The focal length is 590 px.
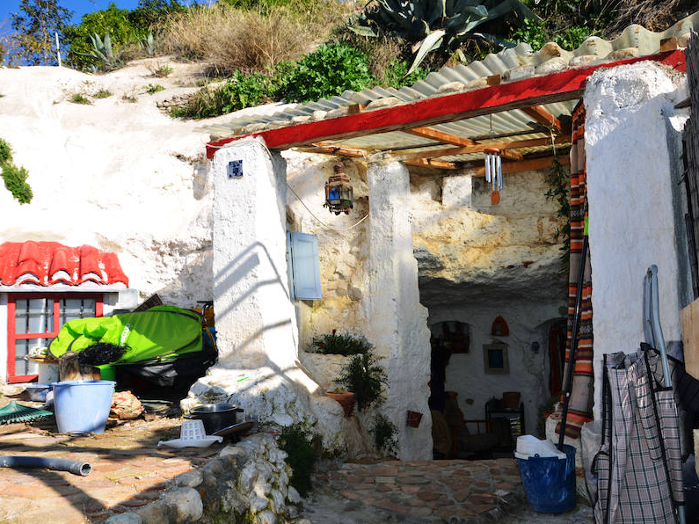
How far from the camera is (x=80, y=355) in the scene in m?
7.24

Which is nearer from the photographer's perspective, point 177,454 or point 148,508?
point 148,508

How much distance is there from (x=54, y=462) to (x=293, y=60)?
37.8ft

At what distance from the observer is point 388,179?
850 centimetres

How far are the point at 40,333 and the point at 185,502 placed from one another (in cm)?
646

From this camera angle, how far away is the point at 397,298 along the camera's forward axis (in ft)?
27.3

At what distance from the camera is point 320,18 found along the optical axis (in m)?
16.2

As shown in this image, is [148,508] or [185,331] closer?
[148,508]

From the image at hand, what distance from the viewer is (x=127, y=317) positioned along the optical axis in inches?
316

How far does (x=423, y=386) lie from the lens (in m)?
8.53

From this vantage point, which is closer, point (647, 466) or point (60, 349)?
point (647, 466)

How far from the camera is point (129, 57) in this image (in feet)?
59.2

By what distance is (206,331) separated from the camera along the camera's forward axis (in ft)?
26.8

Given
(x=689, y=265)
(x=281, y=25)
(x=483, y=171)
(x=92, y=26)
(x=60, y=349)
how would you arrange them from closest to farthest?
(x=689, y=265) → (x=60, y=349) → (x=483, y=171) → (x=281, y=25) → (x=92, y=26)

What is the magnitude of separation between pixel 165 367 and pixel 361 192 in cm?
380

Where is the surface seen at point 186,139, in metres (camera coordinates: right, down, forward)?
(-2.95, -2.22, 10.67)

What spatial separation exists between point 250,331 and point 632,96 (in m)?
4.32

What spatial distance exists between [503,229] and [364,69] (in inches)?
177

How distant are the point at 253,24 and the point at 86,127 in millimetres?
4704

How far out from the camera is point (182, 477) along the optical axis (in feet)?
12.8

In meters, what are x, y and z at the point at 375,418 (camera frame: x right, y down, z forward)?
(0.35, 2.06, 7.83)

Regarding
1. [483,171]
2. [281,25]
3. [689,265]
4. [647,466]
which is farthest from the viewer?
[281,25]

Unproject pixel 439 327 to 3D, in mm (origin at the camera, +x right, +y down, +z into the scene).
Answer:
(1886, 1380, 12508)
